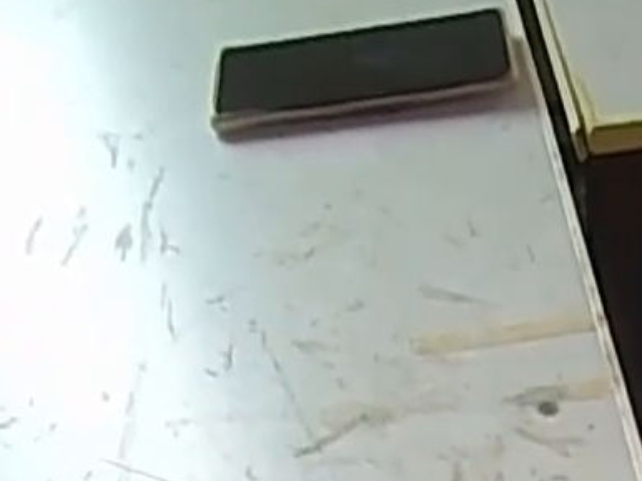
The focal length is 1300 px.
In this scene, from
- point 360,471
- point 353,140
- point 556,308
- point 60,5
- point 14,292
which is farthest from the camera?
point 60,5

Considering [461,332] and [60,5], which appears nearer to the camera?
[461,332]

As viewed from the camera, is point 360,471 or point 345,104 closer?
point 360,471

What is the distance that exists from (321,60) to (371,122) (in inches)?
2.01

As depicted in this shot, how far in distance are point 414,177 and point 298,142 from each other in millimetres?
69

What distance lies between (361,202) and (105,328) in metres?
0.135

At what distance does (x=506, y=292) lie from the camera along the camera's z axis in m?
0.551

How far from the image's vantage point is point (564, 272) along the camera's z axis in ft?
1.795

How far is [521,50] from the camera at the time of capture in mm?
677

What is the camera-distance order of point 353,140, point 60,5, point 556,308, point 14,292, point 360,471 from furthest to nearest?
point 60,5 → point 353,140 → point 14,292 → point 556,308 → point 360,471

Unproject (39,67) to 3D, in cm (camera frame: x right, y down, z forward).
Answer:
(-16.3, -10.0, 76.9)

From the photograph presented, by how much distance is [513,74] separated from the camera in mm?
649

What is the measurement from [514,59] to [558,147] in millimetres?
65

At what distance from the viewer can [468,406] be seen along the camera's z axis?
503mm

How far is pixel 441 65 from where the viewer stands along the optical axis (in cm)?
66.8

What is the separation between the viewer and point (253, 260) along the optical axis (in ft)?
1.953

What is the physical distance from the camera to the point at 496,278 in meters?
0.558

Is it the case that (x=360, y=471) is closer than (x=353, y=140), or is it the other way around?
(x=360, y=471)

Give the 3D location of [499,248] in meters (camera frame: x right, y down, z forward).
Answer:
(0.079, 0.004, 0.570)

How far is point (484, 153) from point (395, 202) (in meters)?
0.054

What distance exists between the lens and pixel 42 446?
525 mm

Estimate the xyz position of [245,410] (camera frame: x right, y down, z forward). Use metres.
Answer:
(-0.030, 0.068, 0.522)

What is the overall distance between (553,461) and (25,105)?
39.4 centimetres
